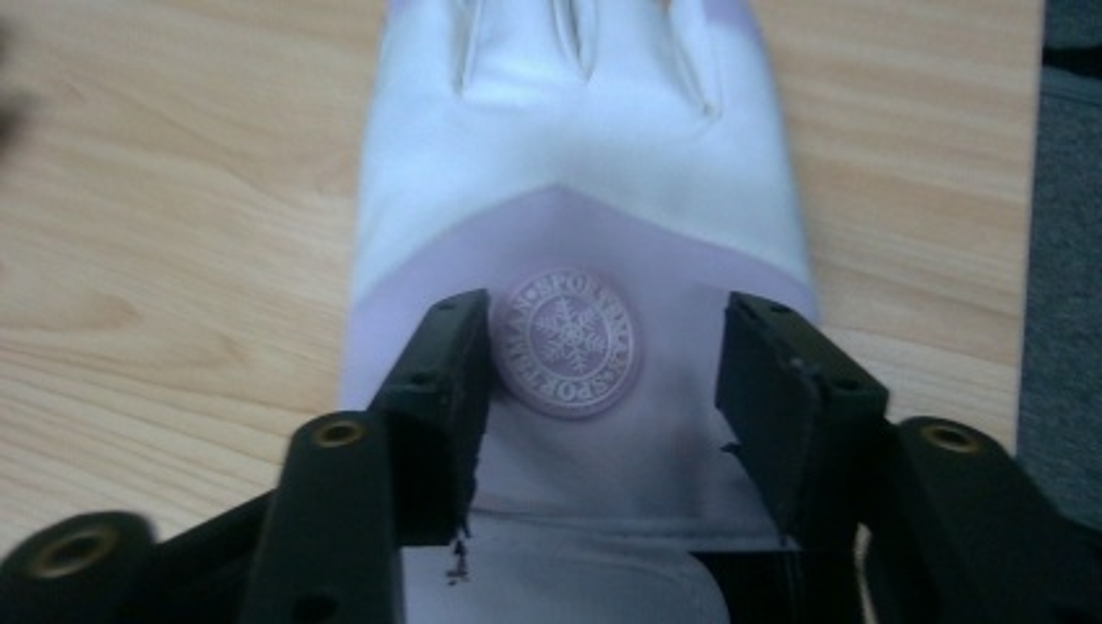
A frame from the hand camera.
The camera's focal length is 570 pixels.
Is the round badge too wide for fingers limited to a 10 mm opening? yes
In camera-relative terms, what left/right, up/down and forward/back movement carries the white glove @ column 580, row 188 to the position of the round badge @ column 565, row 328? 3 mm left; 28 mm down; 12 mm back
